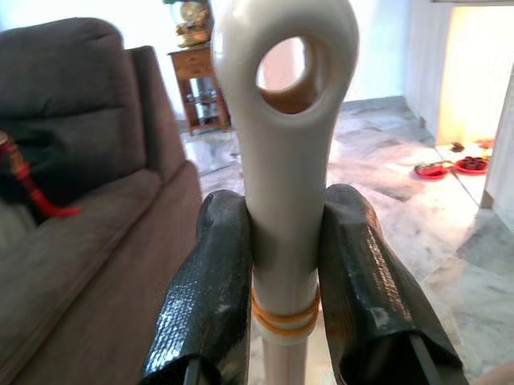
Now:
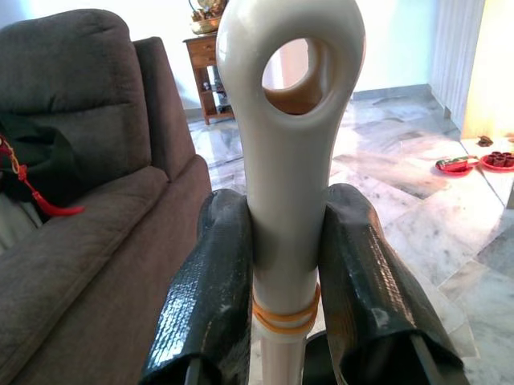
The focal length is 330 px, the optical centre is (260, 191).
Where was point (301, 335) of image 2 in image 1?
on the gripper
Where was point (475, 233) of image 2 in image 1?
[453, 231]
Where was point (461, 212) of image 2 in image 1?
[439, 213]
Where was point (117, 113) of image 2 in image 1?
[113, 117]
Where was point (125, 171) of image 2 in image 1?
[120, 173]
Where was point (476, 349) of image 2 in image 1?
[461, 337]
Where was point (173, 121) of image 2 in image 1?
[166, 126]
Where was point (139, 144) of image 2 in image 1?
[134, 148]
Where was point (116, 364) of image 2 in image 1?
[115, 364]
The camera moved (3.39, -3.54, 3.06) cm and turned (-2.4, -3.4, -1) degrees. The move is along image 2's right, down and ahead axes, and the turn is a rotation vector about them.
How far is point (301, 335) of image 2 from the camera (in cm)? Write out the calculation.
In image 1: it moves with the camera, so can't triangulate
Depth by eye ≈ 11.2 cm
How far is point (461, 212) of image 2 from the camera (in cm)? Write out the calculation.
In image 1: (439, 213)
Lens distortion: small
With the camera's turn undone = (439, 213) rotated by (2.4, 3.4, 1) degrees = (464, 203)
Shift in y = 203 - 212 = -9 px, too small to triangulate
Depth by eye ≈ 130.7 cm
